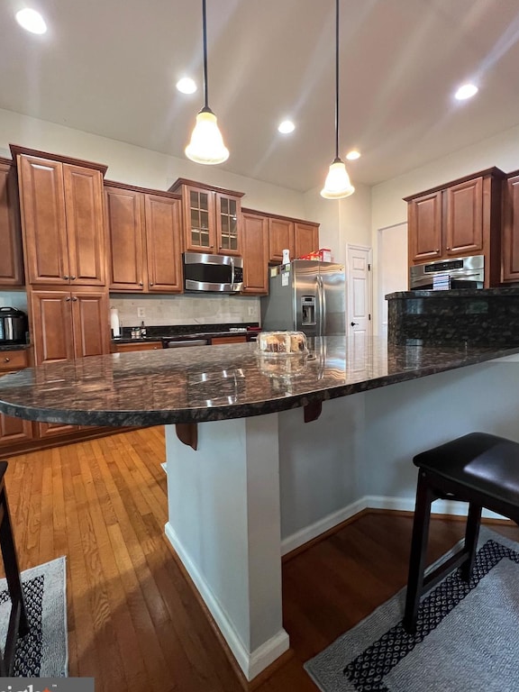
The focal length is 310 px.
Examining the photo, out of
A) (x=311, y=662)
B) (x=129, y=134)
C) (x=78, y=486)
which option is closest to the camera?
(x=311, y=662)

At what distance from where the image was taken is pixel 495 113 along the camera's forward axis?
9.97 ft

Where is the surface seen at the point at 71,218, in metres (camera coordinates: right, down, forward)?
(-1.67, -1.14, 2.67)

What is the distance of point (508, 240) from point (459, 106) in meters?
1.46

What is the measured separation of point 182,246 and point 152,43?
173 centimetres

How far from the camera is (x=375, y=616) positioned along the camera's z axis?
3.63ft

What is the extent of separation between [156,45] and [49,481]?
316 centimetres

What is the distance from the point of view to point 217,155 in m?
1.54

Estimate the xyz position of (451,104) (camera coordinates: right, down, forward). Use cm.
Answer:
(185, -234, 286)

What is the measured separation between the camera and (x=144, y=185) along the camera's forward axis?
11.5 ft

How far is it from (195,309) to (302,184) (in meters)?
2.58

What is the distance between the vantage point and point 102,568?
137cm

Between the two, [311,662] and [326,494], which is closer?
[311,662]

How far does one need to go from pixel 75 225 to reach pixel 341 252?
3.42m

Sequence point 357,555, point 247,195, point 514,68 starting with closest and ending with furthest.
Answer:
point 357,555
point 514,68
point 247,195

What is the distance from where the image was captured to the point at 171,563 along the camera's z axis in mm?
1374

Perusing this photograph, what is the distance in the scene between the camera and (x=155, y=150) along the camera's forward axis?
3527 mm

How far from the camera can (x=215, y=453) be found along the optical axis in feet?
3.19

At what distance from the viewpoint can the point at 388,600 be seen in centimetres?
117

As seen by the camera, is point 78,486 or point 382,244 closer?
point 78,486

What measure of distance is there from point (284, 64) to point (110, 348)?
285cm

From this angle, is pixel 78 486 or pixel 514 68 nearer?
pixel 78 486

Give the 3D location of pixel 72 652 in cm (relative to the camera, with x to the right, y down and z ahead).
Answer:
(-60, 98, 102)
